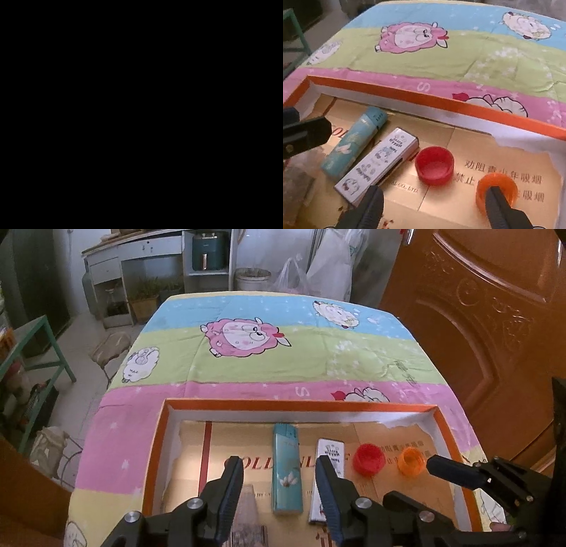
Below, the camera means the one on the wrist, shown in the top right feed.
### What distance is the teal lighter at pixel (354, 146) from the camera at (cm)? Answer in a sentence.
The camera is separated from the teal lighter at pixel (354, 146) by 18.1 centimeters.

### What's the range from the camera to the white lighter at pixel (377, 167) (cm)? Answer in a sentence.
Relative to the camera, the white lighter at pixel (377, 167) sits at a depth of 16.2 centimeters.

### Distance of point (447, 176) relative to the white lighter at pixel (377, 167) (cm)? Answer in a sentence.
The distance of the white lighter at pixel (377, 167) from point (447, 176) is about 5.4 centimeters.

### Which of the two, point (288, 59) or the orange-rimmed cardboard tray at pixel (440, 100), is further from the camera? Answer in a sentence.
Comparing the orange-rimmed cardboard tray at pixel (440, 100) and point (288, 59), the more distant object is point (288, 59).

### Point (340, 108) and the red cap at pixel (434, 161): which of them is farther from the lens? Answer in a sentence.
Given point (340, 108) and the red cap at pixel (434, 161), the farther one from the lens is point (340, 108).

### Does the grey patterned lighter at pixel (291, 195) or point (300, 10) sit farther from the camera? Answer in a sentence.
Comparing point (300, 10) and the grey patterned lighter at pixel (291, 195), the more distant object is point (300, 10).

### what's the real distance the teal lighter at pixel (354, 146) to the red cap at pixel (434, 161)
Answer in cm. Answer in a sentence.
A string stretched from the teal lighter at pixel (354, 146) to the red cap at pixel (434, 161) would measure 7.1 centimeters.

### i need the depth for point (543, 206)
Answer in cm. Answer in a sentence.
The camera is separated from point (543, 206) by 13.3 centimeters.

